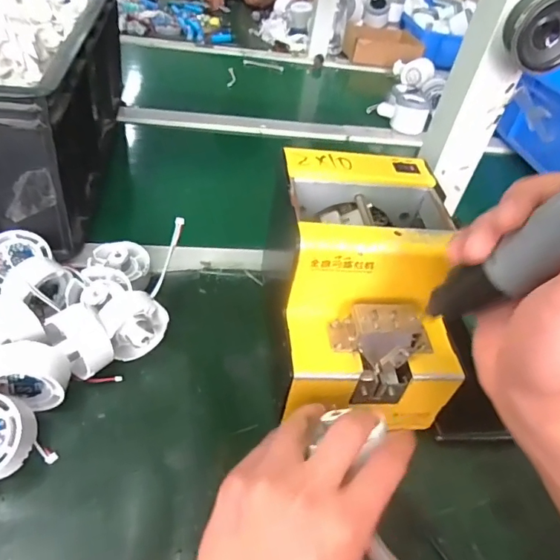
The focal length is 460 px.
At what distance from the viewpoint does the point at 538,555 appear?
0.312 meters

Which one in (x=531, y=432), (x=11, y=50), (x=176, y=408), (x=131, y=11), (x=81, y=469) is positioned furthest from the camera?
(x=131, y=11)

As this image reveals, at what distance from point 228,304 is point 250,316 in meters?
0.027

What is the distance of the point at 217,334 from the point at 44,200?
19.6 cm

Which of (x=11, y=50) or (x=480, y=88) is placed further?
(x=11, y=50)

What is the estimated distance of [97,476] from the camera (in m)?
0.315

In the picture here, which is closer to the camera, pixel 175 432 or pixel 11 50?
pixel 175 432

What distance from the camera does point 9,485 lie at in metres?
0.306

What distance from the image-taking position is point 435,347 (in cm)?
33.6

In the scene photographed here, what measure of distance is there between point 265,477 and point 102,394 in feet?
0.603

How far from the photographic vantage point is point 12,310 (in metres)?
0.349

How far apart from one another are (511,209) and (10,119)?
0.360m

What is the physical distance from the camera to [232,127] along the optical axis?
0.746 meters

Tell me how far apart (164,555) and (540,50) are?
41.7 cm

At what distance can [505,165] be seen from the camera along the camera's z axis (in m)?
0.797

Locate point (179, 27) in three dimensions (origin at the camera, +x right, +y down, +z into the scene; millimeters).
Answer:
(-227, -568, 1047)

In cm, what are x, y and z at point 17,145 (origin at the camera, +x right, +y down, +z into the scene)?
(-26.7, -13.7, 47.3)

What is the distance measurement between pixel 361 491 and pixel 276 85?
3.232ft

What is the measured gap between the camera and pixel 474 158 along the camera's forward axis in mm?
422

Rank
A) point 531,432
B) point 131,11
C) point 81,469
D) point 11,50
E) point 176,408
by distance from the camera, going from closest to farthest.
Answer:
point 531,432
point 81,469
point 176,408
point 11,50
point 131,11

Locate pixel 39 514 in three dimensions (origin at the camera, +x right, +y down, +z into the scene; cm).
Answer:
(-15.2, 14.9, 29.5)

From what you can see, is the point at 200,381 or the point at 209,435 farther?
the point at 200,381

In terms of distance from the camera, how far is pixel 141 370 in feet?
1.243
